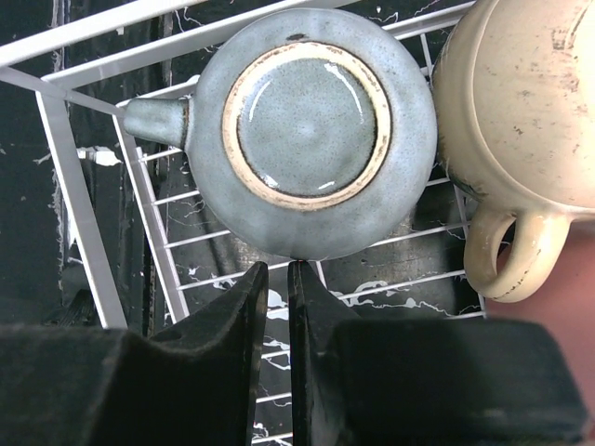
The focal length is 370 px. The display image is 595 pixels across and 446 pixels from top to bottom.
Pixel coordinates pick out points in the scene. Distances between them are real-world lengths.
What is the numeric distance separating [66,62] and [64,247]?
133mm

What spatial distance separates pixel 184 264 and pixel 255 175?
169mm

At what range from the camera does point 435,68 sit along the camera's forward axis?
0.154 metres

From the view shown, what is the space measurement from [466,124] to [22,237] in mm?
306

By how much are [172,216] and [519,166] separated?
21.5 centimetres

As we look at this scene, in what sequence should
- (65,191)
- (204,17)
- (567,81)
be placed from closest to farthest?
(567,81) < (65,191) < (204,17)

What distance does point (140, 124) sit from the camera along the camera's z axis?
134 mm

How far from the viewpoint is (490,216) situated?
0.540 ft

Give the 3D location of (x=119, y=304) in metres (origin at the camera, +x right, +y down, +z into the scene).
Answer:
(-0.082, 0.036, 0.166)

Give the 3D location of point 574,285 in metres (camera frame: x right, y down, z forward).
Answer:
(0.105, 0.023, 0.137)

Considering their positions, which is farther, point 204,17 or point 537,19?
point 204,17

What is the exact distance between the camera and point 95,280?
154 millimetres

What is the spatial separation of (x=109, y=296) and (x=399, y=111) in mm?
141

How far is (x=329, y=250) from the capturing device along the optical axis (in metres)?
0.130

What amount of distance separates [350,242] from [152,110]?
0.085 meters

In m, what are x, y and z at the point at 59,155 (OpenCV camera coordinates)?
(-0.099, -0.029, 0.150)

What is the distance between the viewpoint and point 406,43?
0.760 ft

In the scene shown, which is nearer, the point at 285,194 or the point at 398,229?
the point at 285,194

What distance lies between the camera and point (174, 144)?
0.130 m

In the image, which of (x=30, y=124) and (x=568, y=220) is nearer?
(x=568, y=220)

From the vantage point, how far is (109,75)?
0.154m

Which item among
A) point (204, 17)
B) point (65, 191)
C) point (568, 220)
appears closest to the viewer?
point (568, 220)

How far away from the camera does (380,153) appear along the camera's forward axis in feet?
0.373
